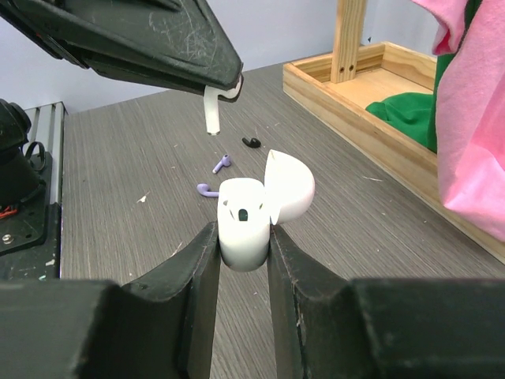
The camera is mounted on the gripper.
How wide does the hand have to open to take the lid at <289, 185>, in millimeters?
I'd estimate 20 mm.
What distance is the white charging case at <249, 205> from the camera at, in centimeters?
I'd estimate 11.6 cm.
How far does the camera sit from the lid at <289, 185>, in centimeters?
11.9 cm.
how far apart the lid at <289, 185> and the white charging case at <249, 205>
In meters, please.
~0.017 m
